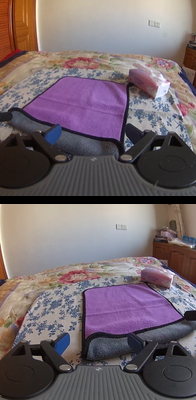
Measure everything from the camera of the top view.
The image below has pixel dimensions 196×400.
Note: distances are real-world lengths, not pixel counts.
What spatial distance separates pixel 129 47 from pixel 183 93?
49.84 inches

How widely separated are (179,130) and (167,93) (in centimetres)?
19.3

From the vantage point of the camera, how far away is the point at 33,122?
232mm

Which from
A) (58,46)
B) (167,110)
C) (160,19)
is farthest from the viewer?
(58,46)

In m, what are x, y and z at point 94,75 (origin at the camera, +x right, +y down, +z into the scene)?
(-0.014, -0.104, 0.508)

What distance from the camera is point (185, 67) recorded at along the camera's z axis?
1.265 m

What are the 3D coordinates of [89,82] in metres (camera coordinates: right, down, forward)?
(-0.034, -0.063, 0.440)

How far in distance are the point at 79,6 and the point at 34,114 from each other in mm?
1733

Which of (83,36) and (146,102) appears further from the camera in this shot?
(83,36)

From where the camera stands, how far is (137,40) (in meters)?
1.395

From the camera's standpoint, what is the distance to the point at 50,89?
1.252 feet

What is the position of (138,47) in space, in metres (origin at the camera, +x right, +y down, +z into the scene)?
(0.600, -0.736, 1.452)

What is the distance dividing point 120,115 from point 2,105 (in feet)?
1.297

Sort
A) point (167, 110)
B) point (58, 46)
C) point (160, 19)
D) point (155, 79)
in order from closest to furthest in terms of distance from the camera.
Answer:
point (167, 110) → point (155, 79) → point (160, 19) → point (58, 46)

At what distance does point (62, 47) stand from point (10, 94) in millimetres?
1608

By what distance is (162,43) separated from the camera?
1.303 meters

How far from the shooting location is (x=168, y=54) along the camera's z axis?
1.368 meters

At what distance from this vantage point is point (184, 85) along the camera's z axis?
51.2cm

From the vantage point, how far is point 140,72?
40.2 cm

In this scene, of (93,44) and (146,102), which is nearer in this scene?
(146,102)

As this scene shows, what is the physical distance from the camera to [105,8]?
121.0 centimetres

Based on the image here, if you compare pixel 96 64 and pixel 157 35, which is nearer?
pixel 96 64

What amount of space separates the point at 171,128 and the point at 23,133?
377mm
